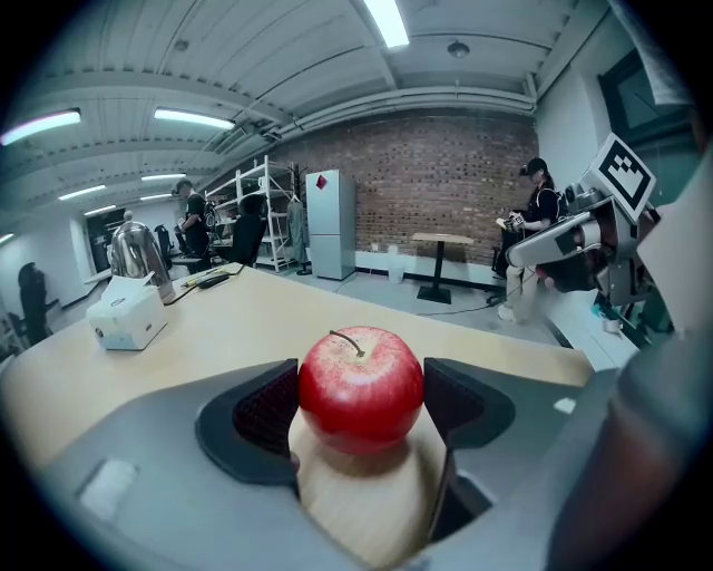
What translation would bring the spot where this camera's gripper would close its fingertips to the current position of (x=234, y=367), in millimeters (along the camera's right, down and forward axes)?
(-152, 47, 46)

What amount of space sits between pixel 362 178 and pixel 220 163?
418.6 cm

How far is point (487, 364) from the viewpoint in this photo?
157 millimetres

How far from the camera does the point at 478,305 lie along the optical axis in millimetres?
1783

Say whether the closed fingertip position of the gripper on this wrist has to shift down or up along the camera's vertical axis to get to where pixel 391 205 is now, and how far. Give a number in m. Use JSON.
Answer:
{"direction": "up", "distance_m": 1.156}

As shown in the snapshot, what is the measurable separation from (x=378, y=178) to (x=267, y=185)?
1758mm

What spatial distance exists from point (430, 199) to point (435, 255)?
0.813m

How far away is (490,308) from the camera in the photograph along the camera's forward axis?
5.575 feet

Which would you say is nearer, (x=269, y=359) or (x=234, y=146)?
(x=269, y=359)

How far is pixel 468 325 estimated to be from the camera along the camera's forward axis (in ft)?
4.765

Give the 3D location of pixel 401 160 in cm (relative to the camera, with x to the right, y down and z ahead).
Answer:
(59.4, -170.0, 204.3)

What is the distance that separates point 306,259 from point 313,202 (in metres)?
0.907

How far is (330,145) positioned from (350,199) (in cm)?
110.0

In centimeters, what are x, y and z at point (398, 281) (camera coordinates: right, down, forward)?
(55.9, 1.5, 238.4)

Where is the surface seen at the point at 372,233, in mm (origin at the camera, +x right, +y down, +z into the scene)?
(208, -740, 2590)

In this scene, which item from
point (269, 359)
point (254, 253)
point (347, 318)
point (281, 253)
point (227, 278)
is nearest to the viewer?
point (269, 359)

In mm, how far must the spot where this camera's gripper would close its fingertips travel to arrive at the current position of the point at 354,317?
154

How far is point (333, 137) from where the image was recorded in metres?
2.253

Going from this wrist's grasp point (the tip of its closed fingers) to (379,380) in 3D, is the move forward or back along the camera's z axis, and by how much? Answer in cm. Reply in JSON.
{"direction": "back", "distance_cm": 4.6}

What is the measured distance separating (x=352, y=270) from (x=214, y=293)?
2453 mm

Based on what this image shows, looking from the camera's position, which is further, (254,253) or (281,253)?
(281,253)

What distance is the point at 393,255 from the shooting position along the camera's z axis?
2.583 metres

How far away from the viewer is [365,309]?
0.287 metres

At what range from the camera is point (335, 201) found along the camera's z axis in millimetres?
2029

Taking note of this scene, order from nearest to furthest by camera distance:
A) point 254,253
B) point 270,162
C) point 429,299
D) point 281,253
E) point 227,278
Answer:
point 227,278
point 254,253
point 429,299
point 270,162
point 281,253

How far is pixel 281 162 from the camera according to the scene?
9.001 ft
